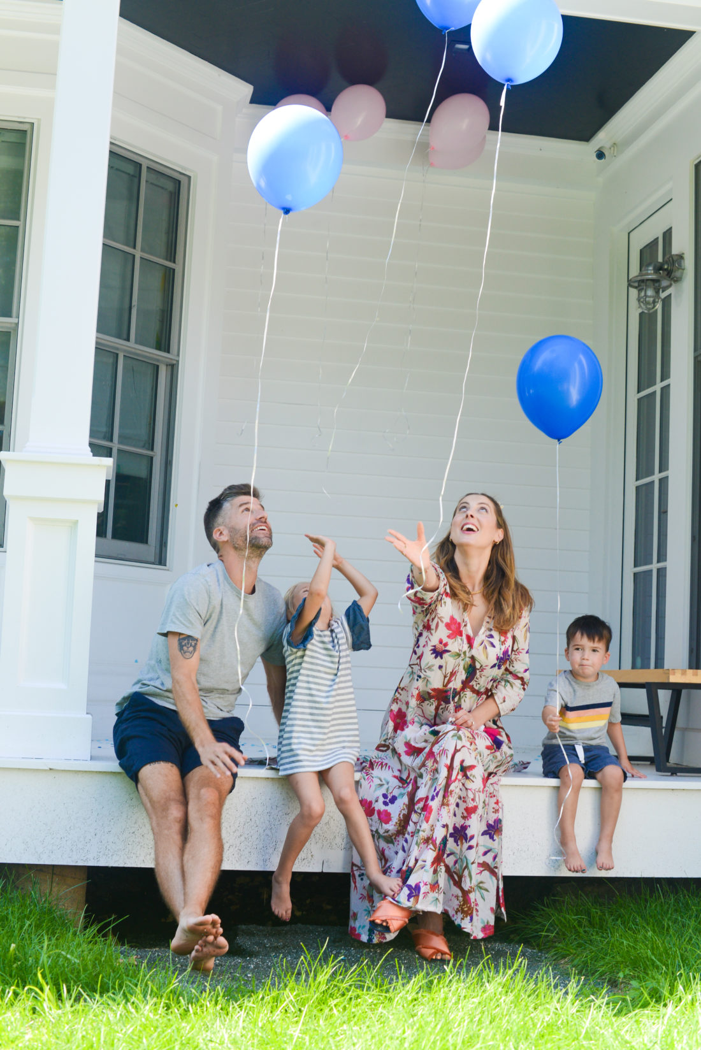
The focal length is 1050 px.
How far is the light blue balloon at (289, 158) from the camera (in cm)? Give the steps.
Opposite edges: (294, 105), (294, 211)
Actual size ≈ 31.4 cm
Apparent size = 211 - 105 = 106 px
Depth = focal length * actual size / apparent size = 1050 * 31.4 / 106 = 311.0 cm
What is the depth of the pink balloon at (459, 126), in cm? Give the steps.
Opposite edges: (430, 122), (489, 122)
Actual size ≈ 28.2 cm
Apparent size = 489 - 430 = 59 px
Depth = focal length * actual size / apparent size = 1050 * 28.2 / 59 = 501.9 cm
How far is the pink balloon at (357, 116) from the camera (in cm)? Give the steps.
Opposite edges: (357, 84), (357, 140)
Actual size ≈ 25.8 cm
Apparent size = 140 - 84 = 56 px
Depth = focal length * actual size / apparent size = 1050 * 25.8 / 56 = 483.8 cm
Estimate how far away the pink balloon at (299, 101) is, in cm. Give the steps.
Opposite edges: (276, 104), (327, 112)
Actual size ≈ 23.9 cm
Apparent size = sqrt((327 - 276)^2 + (112 - 104)^2) = 52 px
Depth = focal length * actual size / apparent size = 1050 * 23.9 / 52 = 482.6 cm
